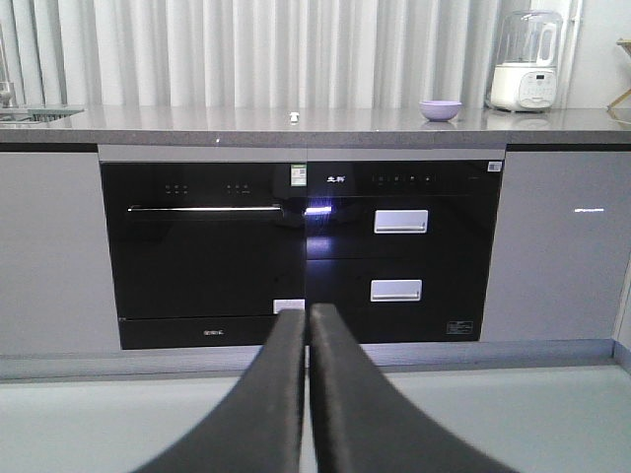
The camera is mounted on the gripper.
[request] Which is nearest the camera out of point [33, 260] and point [415, 100]?
[reply] Point [33, 260]
[request] At what distance from the camera does the lavender bowl at [440, 110] appear?
[reply] 1.53 m
[request] Say the depth of point [490, 433].
[reply] 1.39 m
[request] How far away does point [506, 426] sit from the point where this was shot?
[reply] 1.42 m
